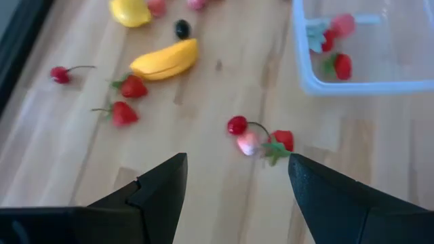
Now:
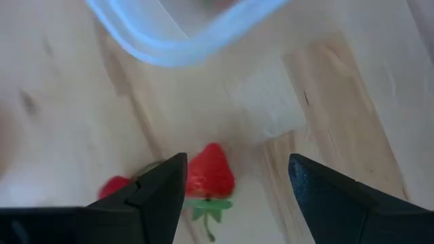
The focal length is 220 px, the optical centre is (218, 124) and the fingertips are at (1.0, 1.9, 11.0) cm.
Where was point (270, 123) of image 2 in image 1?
[319, 141]
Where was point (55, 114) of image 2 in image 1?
[227, 77]
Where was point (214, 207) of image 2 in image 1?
[279, 154]
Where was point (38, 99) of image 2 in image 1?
[224, 67]
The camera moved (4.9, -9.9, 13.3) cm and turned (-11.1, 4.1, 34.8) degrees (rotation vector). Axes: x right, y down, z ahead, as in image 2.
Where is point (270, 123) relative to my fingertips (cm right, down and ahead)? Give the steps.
In image 1: (319, 141)
Lens distortion: small
Corrected for the turn = (319, 141) rotated by (11.1, -4.1, -34.8) degrees = (283, 45)
Disparity in y = 45 - 123 = -78 px
Pixels from centre = 45 - 124 = -79 px
Depth = (focal length × move down - pixels from centre × move ahead) / disparity = (220 × (-9.9) - (-79) × 13.3) / (-78) = (-2178 - (-1050.7)) / (-78) = -1127.3 / (-78) = 14.5 cm
Right of the camera = (x - centre x) × depth / focal length = (270 - 218) × 14.5 / 220 = 3.4 cm
Down from the camera = (y - centre y) × depth / focal length = (123 - 124) × 14.5 / 220 = -0.1 cm
Offset = (right, down, depth) - fingertips = (3.4, -0.1, 14.5) - (1.0, 1.9, 11.0) = (2.4, -2.0, 3.5) cm
Between the fingers? no
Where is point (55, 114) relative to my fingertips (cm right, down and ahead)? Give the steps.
In image 1: (227, 77)
Lens distortion: small
Corrected for the turn = (227, 77) rotated by (11.1, -4.1, -34.8) degrees = (169, 41)
Disparity in x = 169 - 55 = 114 px
Pixels from centre = 169 - 218 = -49 px
Depth = (focal length × move right - pixels from centre × move ahead) / disparity = (220 × 4.9 - (-49) × 13.3) / 114 = (1078 - (-651.7)) / 114 = 1729.7 / 114 = 15.2 cm
Right of the camera ≈ -11.4 cm
Down from the camera ≈ -0.6 cm
Offset = (right, down, depth) - fingertips = (-11.4, -0.6, 15.2) - (1.0, 1.9, 11.0) = (-12.4, -2.5, 4.2) cm
Between the fingers? no
